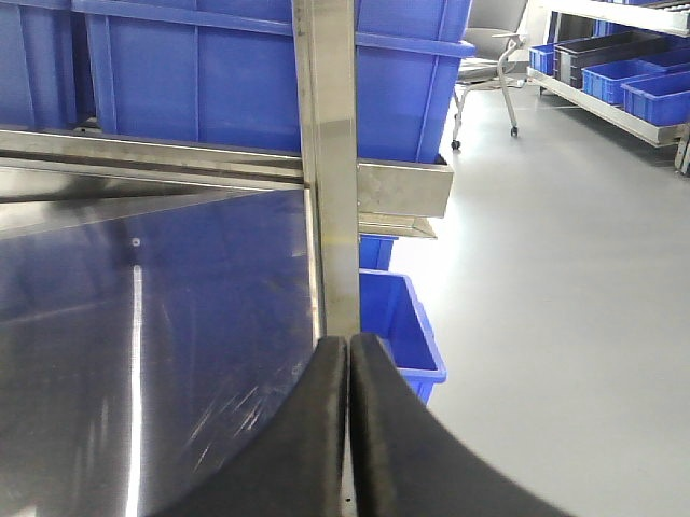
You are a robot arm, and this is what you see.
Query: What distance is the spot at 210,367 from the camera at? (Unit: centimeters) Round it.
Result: 35cm
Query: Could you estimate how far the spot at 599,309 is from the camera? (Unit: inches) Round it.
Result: 67in
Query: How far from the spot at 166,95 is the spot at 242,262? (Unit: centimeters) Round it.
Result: 31cm
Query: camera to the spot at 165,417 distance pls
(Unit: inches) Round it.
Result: 12in
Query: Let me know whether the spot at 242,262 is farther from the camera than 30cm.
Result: yes
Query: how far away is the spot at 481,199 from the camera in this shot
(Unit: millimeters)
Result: 2501mm
